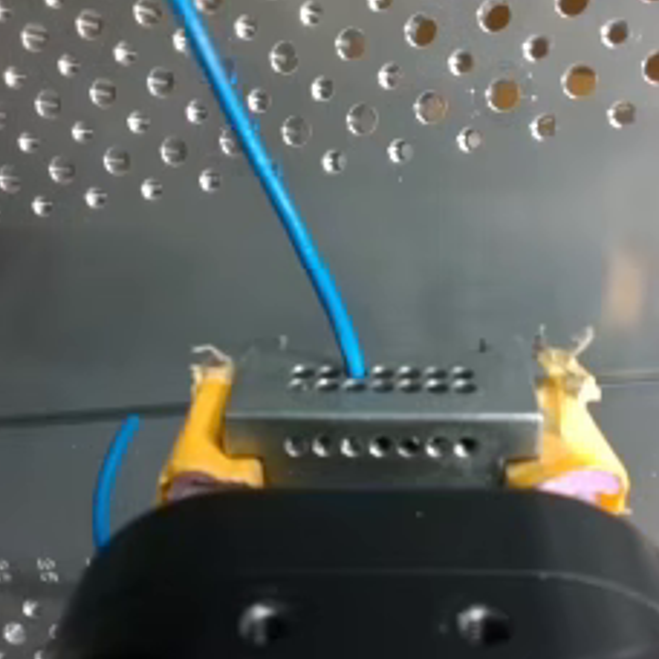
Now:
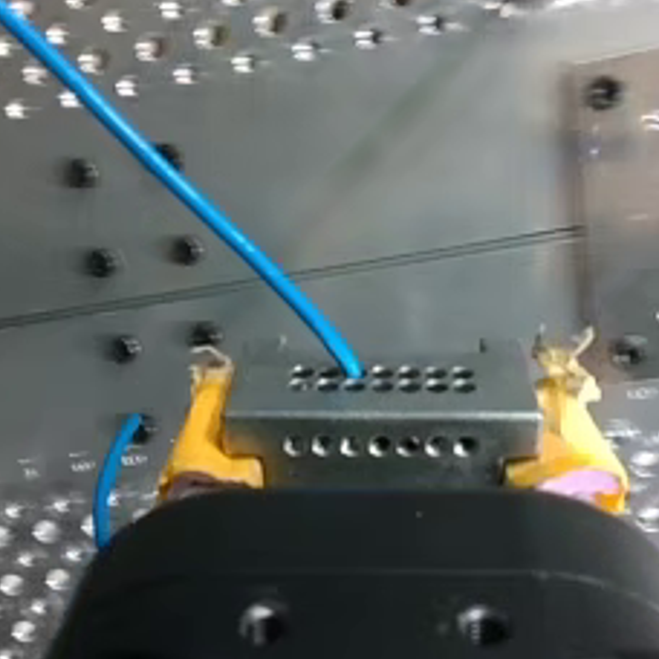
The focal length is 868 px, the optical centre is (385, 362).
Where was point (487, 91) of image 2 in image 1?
out of view
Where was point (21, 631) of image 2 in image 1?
out of view
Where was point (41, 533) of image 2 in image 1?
hidden
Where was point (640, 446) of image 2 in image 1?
out of view
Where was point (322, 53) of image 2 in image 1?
out of view
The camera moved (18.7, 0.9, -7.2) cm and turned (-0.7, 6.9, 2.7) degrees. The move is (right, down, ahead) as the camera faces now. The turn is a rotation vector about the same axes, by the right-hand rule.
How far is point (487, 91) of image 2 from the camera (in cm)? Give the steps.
In image 1: out of view, so can't triangulate
Estimated depth ~ 28.5 cm
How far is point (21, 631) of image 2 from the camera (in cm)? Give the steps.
In image 1: out of view, so can't triangulate
Estimated depth ~ 35.7 cm
